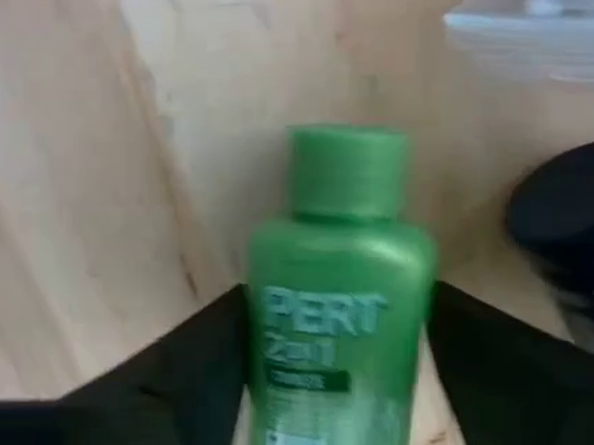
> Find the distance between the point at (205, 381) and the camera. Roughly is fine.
7 cm
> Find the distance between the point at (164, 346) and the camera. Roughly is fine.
7 cm
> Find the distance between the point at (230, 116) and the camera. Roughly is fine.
9 cm
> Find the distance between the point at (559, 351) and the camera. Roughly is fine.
7 cm
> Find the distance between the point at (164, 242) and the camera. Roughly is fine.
10 cm
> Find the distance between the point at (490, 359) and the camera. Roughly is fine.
8 cm
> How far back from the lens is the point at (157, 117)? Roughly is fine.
9 cm
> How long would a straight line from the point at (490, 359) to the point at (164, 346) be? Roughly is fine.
5 cm
